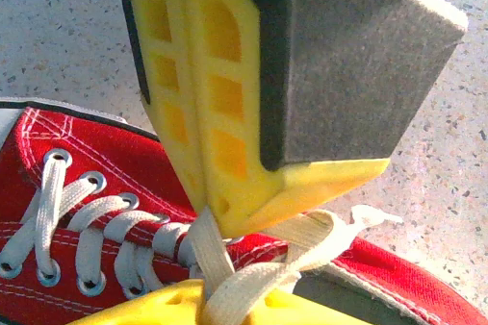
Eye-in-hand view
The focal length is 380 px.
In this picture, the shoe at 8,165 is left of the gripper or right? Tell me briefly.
Left, as far as I can tell.

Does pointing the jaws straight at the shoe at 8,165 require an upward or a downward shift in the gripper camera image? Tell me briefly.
Camera frame says up.

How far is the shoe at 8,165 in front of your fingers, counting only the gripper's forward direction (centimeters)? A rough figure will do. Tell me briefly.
Roughly 5 cm.

